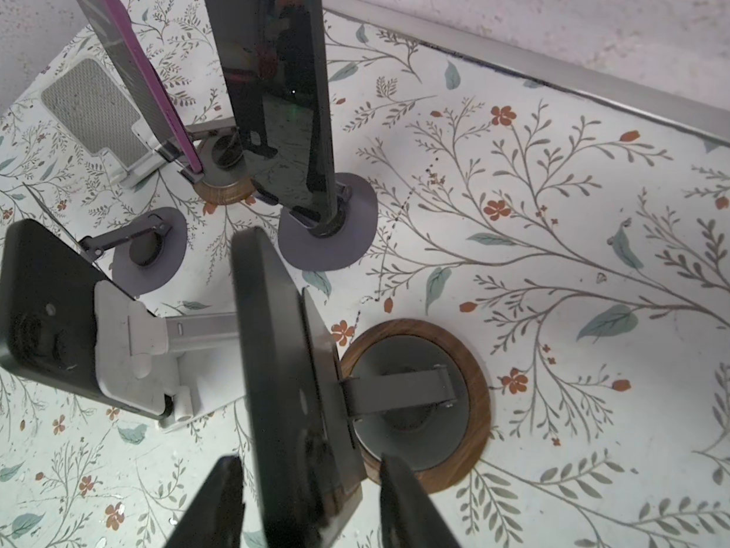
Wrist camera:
**To fix the centring error on the white stand seen at column 147, row 338, should the camera be rotated left or right?**
left

**Counting pixel columns from the left edge, does the white stand seen at column 147, row 338 come before the middle column?**
yes

